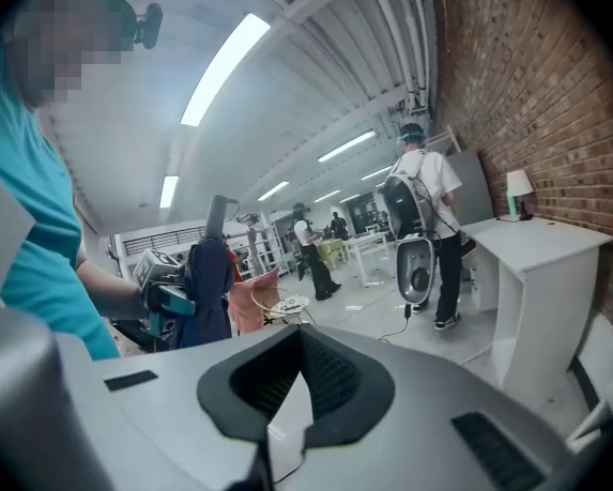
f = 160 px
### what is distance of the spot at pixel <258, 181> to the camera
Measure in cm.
~392.3 centimetres

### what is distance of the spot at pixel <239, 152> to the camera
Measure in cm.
~254.6 centimetres

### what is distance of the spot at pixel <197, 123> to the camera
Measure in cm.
~122.4 centimetres

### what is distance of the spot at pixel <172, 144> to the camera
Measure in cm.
~167.7 centimetres

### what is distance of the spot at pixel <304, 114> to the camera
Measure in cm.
~212.8 centimetres

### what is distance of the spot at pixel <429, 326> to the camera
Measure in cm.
~117.5 centimetres

